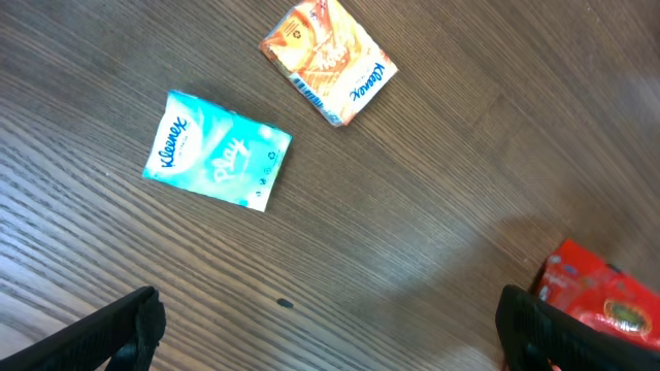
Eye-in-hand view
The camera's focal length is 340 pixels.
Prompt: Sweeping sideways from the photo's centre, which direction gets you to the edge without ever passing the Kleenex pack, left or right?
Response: right

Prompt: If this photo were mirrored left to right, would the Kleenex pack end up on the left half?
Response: no

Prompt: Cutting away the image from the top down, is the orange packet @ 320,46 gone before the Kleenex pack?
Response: yes

